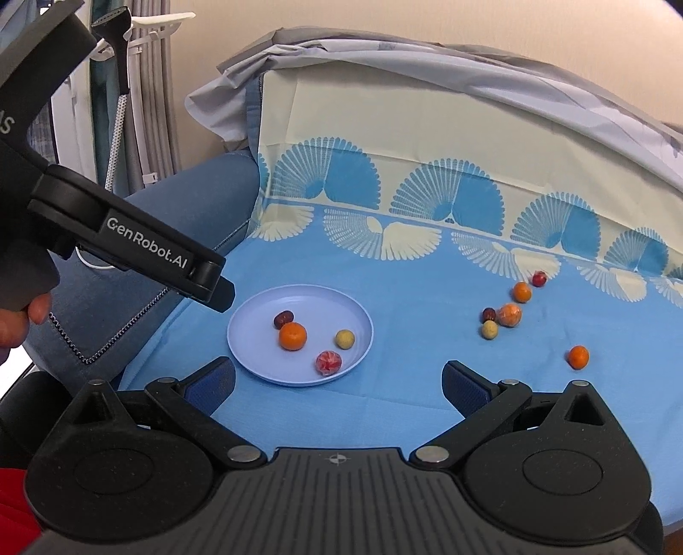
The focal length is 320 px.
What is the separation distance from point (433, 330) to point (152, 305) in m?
0.427

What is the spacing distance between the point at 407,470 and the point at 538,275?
0.625 metres

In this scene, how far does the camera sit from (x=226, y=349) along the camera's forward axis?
41.3 centimetres

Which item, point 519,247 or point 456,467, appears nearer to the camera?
point 456,467

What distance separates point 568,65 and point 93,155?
1.470 m

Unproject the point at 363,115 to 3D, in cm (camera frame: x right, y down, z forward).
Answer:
(5.6, -39.3, 65.9)

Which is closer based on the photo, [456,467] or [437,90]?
[456,467]

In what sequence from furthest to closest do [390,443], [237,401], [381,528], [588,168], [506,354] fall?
[588,168] > [506,354] > [237,401] > [390,443] > [381,528]

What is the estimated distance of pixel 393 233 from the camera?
70.2 cm

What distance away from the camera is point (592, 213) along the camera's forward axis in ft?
1.975

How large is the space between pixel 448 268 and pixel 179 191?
541 millimetres

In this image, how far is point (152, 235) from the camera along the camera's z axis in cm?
10.0

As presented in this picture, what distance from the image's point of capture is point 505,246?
673 mm

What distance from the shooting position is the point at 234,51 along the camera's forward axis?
779 millimetres

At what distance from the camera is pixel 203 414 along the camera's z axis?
71mm

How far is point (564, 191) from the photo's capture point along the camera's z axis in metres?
0.608

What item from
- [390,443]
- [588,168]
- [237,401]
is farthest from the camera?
[588,168]

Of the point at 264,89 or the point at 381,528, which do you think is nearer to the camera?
the point at 381,528

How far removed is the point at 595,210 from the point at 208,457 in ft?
2.931

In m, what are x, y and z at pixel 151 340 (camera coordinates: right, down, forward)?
(-0.269, 0.078, 0.395)

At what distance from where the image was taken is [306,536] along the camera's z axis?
0.036m

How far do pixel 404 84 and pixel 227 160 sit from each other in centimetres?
45.9

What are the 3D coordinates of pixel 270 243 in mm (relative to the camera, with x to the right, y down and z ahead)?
(-145, -89, 659)
